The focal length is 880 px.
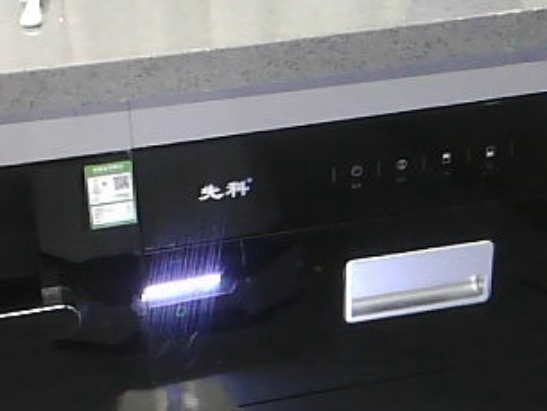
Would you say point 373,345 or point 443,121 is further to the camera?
point 373,345

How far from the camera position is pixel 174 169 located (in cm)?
83.0

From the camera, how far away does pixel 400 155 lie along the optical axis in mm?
894

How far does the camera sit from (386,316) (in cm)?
96.7

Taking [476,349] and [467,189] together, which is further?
[476,349]

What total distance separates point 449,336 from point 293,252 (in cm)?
21.9

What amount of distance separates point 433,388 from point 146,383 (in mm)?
329

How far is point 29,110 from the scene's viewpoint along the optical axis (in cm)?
75.6

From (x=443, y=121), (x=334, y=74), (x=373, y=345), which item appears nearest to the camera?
(x=334, y=74)

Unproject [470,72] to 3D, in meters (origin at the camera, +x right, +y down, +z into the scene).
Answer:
(0.184, -0.125, 0.876)

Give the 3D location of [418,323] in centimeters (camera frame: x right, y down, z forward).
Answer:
(15.4, 12.8, 98.2)

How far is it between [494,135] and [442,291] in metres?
0.175

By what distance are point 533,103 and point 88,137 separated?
1.434 feet

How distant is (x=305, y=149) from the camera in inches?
33.95

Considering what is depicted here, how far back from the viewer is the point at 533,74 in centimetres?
89.9

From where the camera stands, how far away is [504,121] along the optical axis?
912 mm

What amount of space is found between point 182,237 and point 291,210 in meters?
0.112

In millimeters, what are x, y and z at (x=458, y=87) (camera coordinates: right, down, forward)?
(174, -113, 879)

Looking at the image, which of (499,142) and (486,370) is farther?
(486,370)

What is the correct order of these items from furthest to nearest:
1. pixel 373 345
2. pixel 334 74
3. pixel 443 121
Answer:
1. pixel 373 345
2. pixel 443 121
3. pixel 334 74

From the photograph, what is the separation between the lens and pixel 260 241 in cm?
88.7

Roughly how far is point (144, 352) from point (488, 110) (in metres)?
0.416

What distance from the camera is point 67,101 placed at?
76.1 centimetres
